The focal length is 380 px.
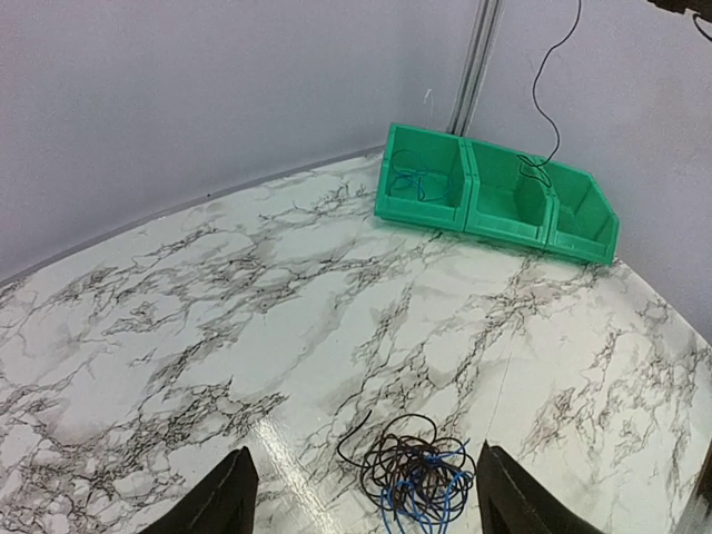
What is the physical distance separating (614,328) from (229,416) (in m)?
0.48

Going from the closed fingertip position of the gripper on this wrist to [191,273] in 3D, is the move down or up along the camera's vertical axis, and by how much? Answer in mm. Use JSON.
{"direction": "up", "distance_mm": 55}

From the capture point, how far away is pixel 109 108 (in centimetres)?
35.5

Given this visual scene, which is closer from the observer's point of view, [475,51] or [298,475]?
[298,475]

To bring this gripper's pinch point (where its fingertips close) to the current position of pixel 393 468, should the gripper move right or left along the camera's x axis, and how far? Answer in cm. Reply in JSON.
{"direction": "right", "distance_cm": 2.5}

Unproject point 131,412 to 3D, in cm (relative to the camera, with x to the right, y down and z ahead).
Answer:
(-21.7, 12.9, 29.1)

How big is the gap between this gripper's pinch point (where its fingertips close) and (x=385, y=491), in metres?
0.23

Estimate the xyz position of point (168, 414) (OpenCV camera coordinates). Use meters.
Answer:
(-0.178, 0.128, 0.297)

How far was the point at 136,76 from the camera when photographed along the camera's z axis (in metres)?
0.35

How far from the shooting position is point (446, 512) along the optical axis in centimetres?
26.8

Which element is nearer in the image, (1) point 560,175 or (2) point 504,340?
(2) point 504,340

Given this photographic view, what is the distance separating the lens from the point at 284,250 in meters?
0.46

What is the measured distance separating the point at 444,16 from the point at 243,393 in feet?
2.20

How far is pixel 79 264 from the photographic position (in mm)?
399

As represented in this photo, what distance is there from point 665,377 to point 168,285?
645mm

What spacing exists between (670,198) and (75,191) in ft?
2.92

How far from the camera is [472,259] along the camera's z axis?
0.48 m

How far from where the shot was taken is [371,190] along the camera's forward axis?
0.56 metres

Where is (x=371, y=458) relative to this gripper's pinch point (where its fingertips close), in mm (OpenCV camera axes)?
(6, 105, 204)

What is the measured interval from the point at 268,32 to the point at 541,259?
494 mm

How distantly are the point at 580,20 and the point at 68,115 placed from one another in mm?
774

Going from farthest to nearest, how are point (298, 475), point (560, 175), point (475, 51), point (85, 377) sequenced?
point (475, 51), point (560, 175), point (85, 377), point (298, 475)

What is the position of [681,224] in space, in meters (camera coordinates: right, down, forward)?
(0.524, -0.083, 0.461)

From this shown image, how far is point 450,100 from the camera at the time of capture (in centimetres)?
72.0

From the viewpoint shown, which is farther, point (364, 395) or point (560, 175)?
point (560, 175)

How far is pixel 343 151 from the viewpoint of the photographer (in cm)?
65.1

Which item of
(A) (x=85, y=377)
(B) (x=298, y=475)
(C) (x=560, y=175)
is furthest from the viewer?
(C) (x=560, y=175)
